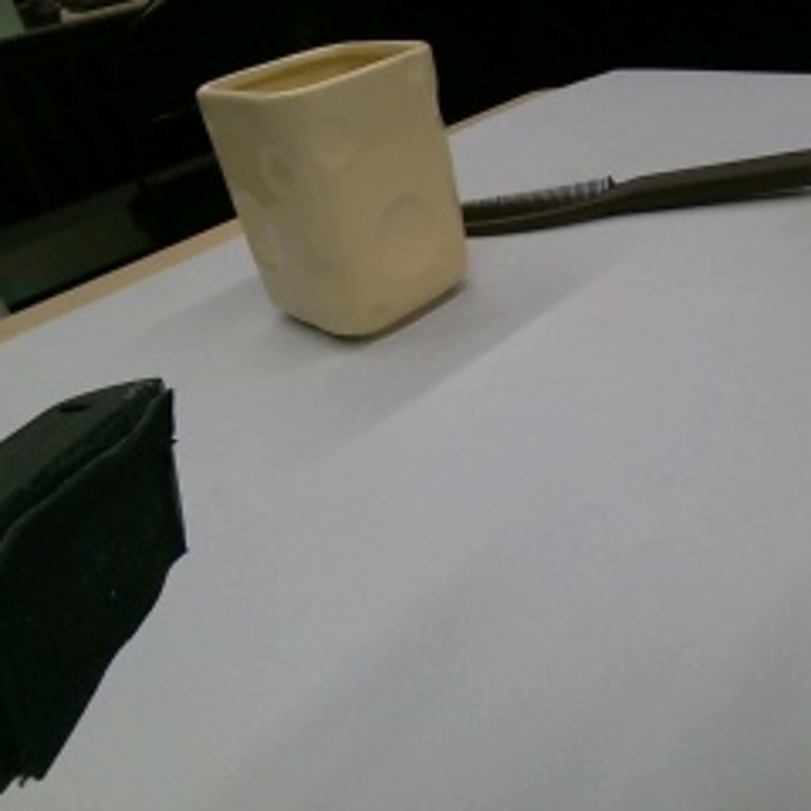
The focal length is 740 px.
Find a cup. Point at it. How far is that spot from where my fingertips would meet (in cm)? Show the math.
Where the fingertips would meet: pixel (548, 419), depth ≈ 11.2 cm
Cup: pixel (322, 119), depth ≈ 27.7 cm
Forward = object depth − fingertip depth = 27.7 − 11.2 = 16.5 cm
Right of the fingertips ≈ -7.1 cm
Down from the fingertips ≈ -11.0 cm
Distance = √(forward² + right² + down²) = √(16.5² + (-7.1)² + (-11.0)²) = 21.1 cm
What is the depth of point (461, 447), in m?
0.261
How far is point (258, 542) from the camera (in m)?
0.237
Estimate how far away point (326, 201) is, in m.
0.293
